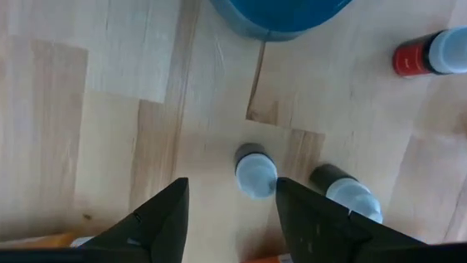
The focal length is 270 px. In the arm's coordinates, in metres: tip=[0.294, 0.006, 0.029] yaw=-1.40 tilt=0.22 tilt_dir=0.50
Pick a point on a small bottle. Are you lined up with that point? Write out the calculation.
Small bottle: at (441, 53)
Where the gripper would land: (238, 183)
Offset right in the image ≈ 0.080 m
Offset up in the image ≈ 0.055 m
Image right, in the arm's axes = (cos(yaw), sin(yaw)) = (cos(-1.40), sin(-1.40)) = (0.170, -0.985)
Image up, in the arm's axes = (-sin(yaw), cos(yaw)) = (0.985, 0.170)
Move = offset right * image right + offset up * image up = 0.080 * (0.170, -0.985) + 0.055 * (0.985, 0.170) = (0.068, -0.069) m
Target = tip + move = (0.294, 0.006) + (0.068, -0.069) = (0.362, -0.063) m
Length of the move = sqrt(0.068^2 + (-0.069)^2) = 0.097 m
Lined up (within 0.02 m)? 0.097 >= 0.02, so no
